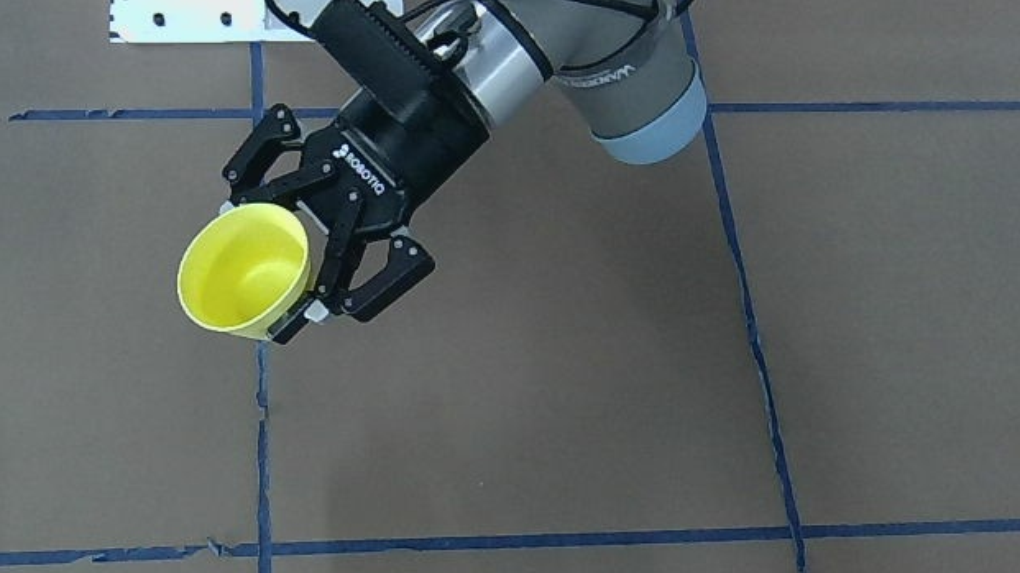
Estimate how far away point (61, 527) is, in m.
0.837
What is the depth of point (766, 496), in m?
0.874
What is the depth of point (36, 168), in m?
0.963
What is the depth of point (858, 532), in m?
0.859
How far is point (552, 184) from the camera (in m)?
0.978
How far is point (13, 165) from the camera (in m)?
0.965
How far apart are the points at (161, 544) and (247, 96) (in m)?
0.419
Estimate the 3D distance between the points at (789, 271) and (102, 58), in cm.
62.7
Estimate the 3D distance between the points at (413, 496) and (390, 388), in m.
0.092
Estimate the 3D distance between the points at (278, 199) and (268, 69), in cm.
39.0
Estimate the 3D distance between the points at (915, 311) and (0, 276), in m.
0.754
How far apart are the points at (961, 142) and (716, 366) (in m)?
0.341
